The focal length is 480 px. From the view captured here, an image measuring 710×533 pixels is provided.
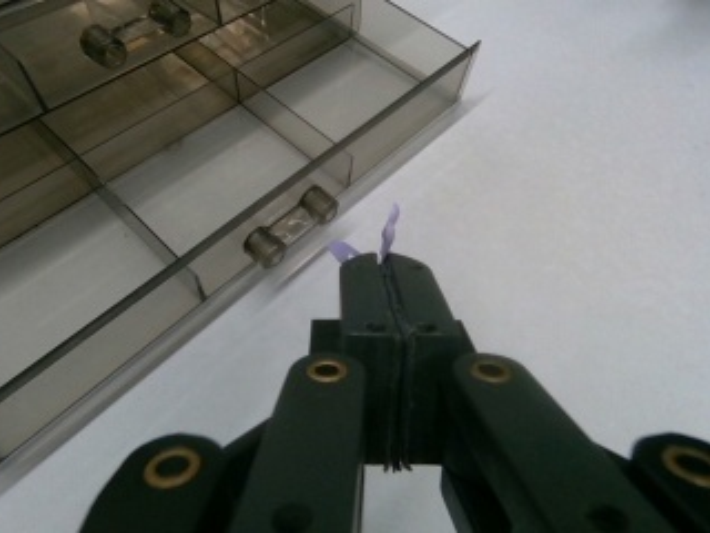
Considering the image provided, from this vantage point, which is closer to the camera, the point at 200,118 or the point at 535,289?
the point at 535,289

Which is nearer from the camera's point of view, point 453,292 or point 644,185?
point 453,292

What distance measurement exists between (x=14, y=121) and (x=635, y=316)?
0.708ft

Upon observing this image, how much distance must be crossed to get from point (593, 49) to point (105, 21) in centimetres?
23.6

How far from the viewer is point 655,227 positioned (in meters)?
0.20

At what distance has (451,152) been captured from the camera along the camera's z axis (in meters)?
0.21

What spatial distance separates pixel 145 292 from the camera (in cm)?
12.9

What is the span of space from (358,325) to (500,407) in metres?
0.03

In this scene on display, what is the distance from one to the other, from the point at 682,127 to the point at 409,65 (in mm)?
131

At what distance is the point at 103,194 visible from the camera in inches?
6.94

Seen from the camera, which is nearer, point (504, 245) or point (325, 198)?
point (325, 198)

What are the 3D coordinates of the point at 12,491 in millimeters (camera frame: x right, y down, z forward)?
(-94, 62, 127)

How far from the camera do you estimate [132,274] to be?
16.5cm

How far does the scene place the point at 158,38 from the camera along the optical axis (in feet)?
0.52

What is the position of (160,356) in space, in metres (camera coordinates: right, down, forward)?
(-0.062, 0.029, 0.151)

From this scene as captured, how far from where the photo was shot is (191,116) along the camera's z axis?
196 millimetres

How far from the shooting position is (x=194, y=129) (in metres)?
0.20

